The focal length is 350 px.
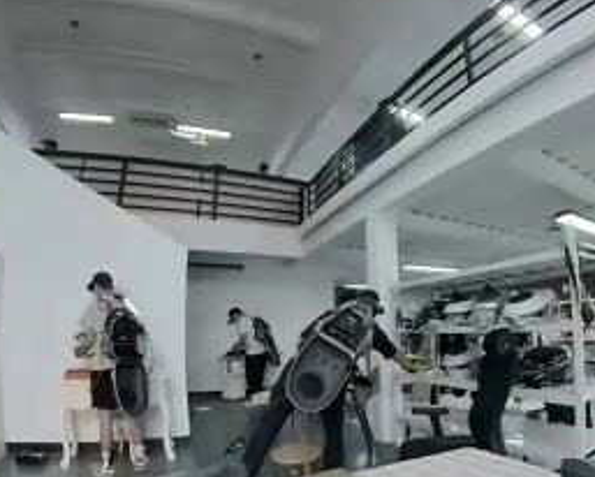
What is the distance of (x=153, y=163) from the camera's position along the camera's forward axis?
447.7cm

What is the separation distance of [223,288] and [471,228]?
335.9 centimetres

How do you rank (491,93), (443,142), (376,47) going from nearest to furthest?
(491,93)
(443,142)
(376,47)

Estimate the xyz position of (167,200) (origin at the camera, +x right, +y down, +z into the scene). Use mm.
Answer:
(-1588, -477, 4437)

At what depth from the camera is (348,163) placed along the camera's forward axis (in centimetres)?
405.3

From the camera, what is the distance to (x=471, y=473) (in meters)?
0.733

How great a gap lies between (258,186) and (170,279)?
202.7 centimetres

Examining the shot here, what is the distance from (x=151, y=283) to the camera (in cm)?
312.2

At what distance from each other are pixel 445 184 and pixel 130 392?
2.829 metres

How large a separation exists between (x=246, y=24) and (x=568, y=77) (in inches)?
168.26

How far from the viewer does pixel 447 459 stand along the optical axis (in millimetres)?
853

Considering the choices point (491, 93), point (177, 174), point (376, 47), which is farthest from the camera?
point (177, 174)

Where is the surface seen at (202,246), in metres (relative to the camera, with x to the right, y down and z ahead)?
(-1.150, 0.086, 4.394)

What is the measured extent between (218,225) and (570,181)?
3861 millimetres

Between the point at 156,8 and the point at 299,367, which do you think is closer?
the point at 299,367

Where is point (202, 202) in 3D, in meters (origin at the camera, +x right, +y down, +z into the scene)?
(-1.192, -0.455, 4.577)

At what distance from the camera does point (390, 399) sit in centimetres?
264.3

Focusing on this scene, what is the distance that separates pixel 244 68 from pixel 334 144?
6.443 feet

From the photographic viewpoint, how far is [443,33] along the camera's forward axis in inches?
151.47

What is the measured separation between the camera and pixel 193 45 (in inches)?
190.58

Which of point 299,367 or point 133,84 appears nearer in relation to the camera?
point 299,367

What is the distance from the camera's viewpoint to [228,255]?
490.3 cm

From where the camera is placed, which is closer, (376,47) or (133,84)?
(376,47)
